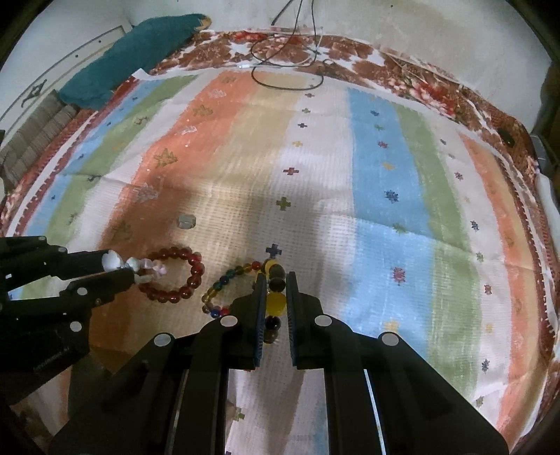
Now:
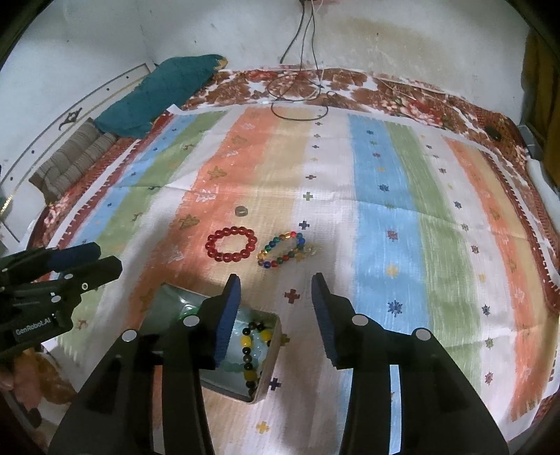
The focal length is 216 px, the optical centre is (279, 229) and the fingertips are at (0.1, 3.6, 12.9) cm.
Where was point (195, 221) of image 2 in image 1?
[128, 234]
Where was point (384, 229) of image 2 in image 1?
[389, 267]
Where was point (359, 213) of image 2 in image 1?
[356, 240]
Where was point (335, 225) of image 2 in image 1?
[319, 255]
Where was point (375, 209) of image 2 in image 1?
[380, 233]
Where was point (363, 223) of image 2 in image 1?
[360, 257]
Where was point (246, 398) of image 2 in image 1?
out of view
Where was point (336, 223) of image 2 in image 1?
[321, 253]
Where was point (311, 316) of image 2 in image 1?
[270, 387]
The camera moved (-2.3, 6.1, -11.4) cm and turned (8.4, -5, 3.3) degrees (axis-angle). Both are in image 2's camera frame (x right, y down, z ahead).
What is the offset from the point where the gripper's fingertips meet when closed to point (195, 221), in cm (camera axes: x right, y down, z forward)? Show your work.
Same point in image 1: (128, 234)
Lens distortion: large, but it has little effect on this depth
Corrected for the turn = (128, 234) rotated by (-8.4, 5, -3.3) degrees = (154, 273)
Disparity in y = 273 - 221 = 52 px
Pixels from centre = 273 - 229 = 44 px
Depth = (focal length * move down - pixels from centre * move ahead) / disparity = (216 * 6.1 - 44 * (-11.4)) / 52 = (1317.6 - (-501.6)) / 52 = 1819.2 / 52 = 35.0 cm
Right of the camera: about -14.3 cm
Down from the camera: about -1.3 cm
Offset = (right, down, depth) - fingertips = (-14.3, -1.3, 35.0) - (0.1, 3.6, 12.9) = (-14.4, -4.9, 22.1) cm
Between the fingers? no
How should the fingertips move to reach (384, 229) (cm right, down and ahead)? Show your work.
Same point in image 1: (389, 267)
Lens distortion: large, but it has little effect on this depth
Corrected for the turn = (389, 267) rotated by (-8.4, 5, -3.3) degrees = (422, 296)
Disparity in y = 296 - 229 = 67 px
Pixels from centre = 296 - 229 = 67 px
Depth = (focal length * move down - pixels from centre * move ahead) / disparity = (216 * 6.1 - 67 * (-11.4)) / 67 = (1317.6 - (-763.8)) / 67 = 2081.4 / 67 = 31.1 cm
Right of the camera: about 16.6 cm
Down from the camera: about 0.1 cm
Offset = (right, down, depth) - fingertips = (16.6, 0.1, 31.1) - (0.1, 3.6, 12.9) = (16.5, -3.5, 18.2) cm
Between the fingers? no
